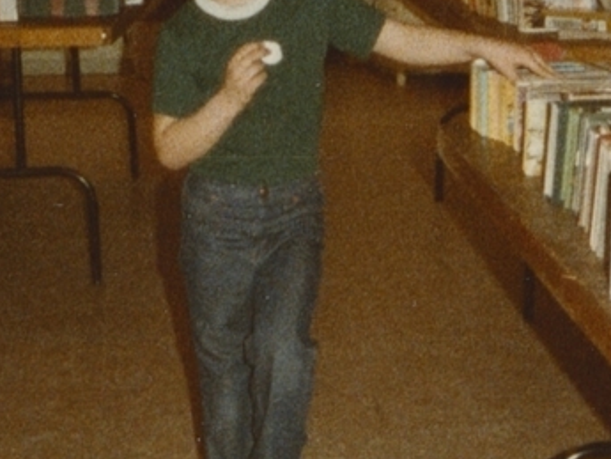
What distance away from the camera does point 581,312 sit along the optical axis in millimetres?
1865

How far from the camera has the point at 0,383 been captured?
130 inches

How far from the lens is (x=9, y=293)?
13.0ft

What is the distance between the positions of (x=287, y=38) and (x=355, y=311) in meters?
1.60

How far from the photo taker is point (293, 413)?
2257mm

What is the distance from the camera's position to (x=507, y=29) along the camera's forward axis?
375 cm

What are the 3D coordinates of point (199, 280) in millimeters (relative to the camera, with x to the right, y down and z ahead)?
(-163, 78, 2258)

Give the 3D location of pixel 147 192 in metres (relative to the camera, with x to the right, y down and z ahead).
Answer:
(-0.54, -0.13, 4.98)

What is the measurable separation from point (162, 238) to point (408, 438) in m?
1.67

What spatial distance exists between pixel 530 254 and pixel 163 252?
2.29 m

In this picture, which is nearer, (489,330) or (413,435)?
(413,435)

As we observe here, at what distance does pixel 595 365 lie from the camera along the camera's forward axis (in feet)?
10.9

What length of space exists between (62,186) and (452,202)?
4.65 ft

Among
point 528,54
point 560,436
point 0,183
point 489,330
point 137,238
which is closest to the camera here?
point 528,54

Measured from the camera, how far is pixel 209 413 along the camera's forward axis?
7.65 feet

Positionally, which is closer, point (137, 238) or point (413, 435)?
point (413, 435)

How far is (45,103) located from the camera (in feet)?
22.1

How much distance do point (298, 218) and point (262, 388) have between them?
0.27 metres

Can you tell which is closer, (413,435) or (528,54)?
(528,54)

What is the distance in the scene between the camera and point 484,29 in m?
3.77

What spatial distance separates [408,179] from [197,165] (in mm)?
2907

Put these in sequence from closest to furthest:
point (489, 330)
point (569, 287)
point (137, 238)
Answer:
point (569, 287) → point (489, 330) → point (137, 238)

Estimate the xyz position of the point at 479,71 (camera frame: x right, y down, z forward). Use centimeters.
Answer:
(34, -31, 277)
